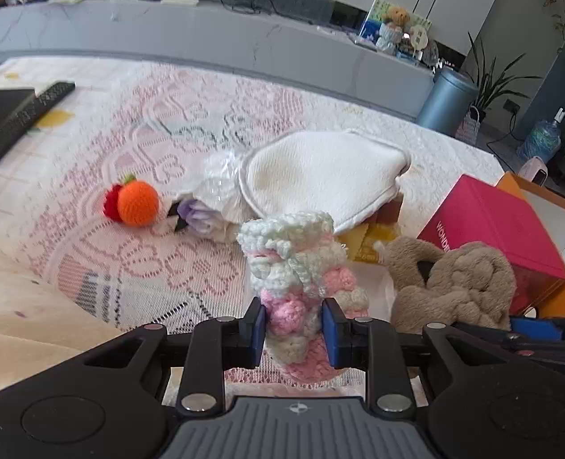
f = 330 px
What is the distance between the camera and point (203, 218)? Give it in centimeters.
28.1
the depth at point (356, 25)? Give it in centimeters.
167.7
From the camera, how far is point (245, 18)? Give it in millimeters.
1417
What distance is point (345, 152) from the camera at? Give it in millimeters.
301
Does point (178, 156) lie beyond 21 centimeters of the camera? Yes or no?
yes
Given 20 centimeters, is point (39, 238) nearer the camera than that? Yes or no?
no
